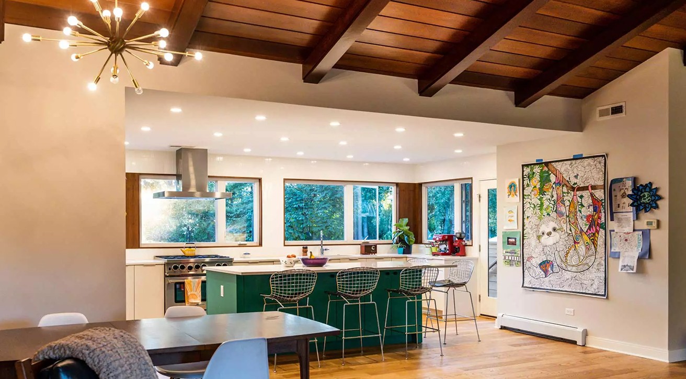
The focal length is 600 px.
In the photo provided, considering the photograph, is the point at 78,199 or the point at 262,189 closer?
the point at 78,199

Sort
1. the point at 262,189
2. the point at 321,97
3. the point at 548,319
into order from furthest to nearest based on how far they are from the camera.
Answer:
the point at 262,189, the point at 548,319, the point at 321,97

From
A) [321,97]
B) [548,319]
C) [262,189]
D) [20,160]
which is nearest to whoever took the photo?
[20,160]

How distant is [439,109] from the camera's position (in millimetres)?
5992

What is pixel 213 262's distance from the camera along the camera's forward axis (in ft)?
26.4

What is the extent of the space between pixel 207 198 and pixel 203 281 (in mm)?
1150

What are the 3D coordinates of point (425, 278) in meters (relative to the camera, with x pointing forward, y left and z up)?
(6.68, -0.92, -0.99)

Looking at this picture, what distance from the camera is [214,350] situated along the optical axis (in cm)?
308

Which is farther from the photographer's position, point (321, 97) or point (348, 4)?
point (321, 97)

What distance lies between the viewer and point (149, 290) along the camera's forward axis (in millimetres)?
7777

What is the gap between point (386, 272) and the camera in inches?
266

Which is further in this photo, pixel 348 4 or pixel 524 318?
pixel 524 318

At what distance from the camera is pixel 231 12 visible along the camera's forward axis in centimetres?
452

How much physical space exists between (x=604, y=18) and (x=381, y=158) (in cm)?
468

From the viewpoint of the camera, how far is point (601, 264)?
6.46 metres

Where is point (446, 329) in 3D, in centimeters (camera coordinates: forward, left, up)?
(769, -134, -180)

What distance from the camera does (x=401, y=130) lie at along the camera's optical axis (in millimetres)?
6703

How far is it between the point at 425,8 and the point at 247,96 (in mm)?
1627

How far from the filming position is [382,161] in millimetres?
10008

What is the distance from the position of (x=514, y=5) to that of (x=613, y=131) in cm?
252

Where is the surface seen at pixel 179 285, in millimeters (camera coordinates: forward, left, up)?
(7863, 2160, -1264)

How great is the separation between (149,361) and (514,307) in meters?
6.07

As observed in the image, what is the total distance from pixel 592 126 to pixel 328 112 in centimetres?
312
